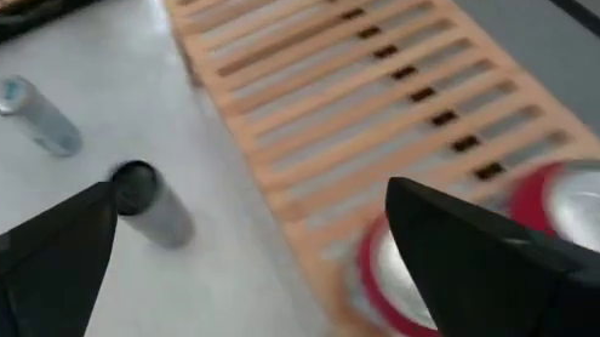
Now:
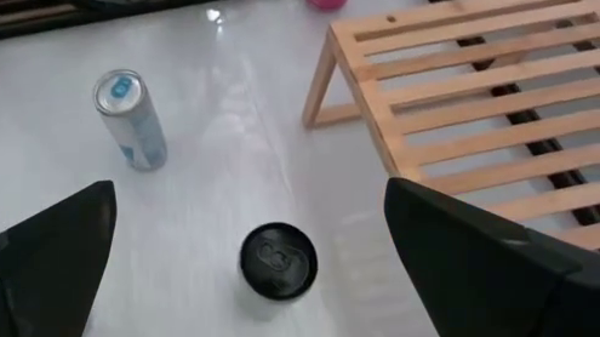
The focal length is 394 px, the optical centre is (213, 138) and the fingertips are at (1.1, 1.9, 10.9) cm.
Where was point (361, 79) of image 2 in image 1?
[186, 35]
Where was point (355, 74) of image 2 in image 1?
[181, 33]
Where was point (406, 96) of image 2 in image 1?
[220, 41]
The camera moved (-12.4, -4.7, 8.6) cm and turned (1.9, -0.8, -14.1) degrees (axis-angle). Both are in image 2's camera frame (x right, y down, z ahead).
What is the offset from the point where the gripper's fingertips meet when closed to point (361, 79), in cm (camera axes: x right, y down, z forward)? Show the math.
In image 1: (186, 35)
Lens distortion: small
Without the rotation = (186, 35) rotated by (-1.9, 0.8, 14.1) degrees = (216, 46)
Disparity in x = 216 - 361 = -145 px
Pixels from centre = 216 - 213 = 3 px
Depth = (focal length × move right - pixels from centre × move ahead) / disparity = (394 × (-12.4) - 3 × 8.6) / (-145) = (-4885.6 - 25.8) / (-145) = -4911.4 / (-145) = 33.9 cm
Right of the camera = (x - centre x) × depth / focal length = (361 - 213) × 33.9 / 394 = 12.7 cm
Down from the camera = (y - centre y) × depth / focal length = (79 - 138) × 33.9 / 394 = -5.1 cm
From the fingertips = (right, down, depth) - fingertips = (12.7, -5.1, 33.9) - (1.1, 1.9, 10.9) = (11.6, -7.0, 23.0) cm
Would closing now pinch that exact spot? no
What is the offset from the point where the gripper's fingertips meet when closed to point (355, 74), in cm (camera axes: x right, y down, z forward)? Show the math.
In image 1: (181, 33)
Lens distortion: small
Without the rotation = (181, 33) rotated by (-1.9, 0.8, 14.1) degrees = (211, 43)
Disparity in x = 211 - 355 = -144 px
Pixels from centre = 211 - 213 = -2 px
Depth = (focal length × move right - pixels from centre × move ahead) / disparity = (394 × (-12.4) - (-2) × 8.6) / (-144) = (-4885.6 - (-17.2)) / (-144) = -4868.4 / (-144) = 33.8 cm
Right of the camera = (x - centre x) × depth / focal length = (355 - 213) × 33.8 / 394 = 12.2 cm
Down from the camera = (y - centre y) × depth / focal length = (74 - 138) × 33.8 / 394 = -5.5 cm
From the fingertips = (right, down, depth) - fingertips = (12.2, -5.5, 33.8) - (1.1, 1.9, 10.9) = (11.1, -7.4, 22.9) cm
Would closing now pinch that exact spot? no
